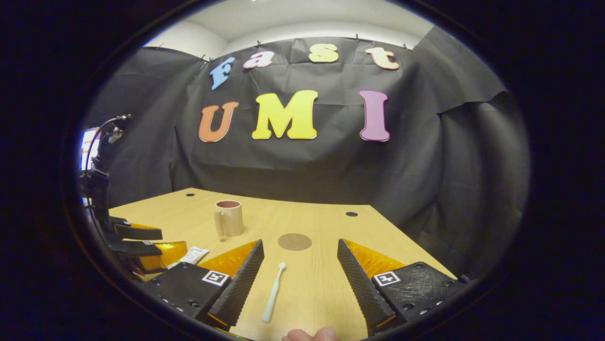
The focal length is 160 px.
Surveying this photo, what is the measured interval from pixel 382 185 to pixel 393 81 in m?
0.711

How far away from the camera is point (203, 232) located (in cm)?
34.6

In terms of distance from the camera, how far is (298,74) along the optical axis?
735 mm

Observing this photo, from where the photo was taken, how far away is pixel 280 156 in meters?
0.759

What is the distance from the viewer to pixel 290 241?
373 millimetres

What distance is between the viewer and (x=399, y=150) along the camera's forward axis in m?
0.668

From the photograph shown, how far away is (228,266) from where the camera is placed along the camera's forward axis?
0.278ft

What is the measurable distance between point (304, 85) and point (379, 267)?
0.930m

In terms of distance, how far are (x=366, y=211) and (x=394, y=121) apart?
542mm

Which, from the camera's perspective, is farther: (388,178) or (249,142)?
(249,142)

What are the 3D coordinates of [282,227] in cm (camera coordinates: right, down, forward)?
(-7.3, 19.1, 46.4)

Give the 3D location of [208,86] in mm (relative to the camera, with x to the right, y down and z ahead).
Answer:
(-792, -827, 844)

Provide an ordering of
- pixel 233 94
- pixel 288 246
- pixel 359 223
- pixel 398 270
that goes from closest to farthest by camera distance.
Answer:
pixel 398 270, pixel 288 246, pixel 359 223, pixel 233 94

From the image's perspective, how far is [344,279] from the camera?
0.734 feet

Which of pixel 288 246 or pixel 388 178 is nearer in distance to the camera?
pixel 288 246

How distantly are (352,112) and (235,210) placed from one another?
0.697 metres

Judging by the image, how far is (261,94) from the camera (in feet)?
2.537
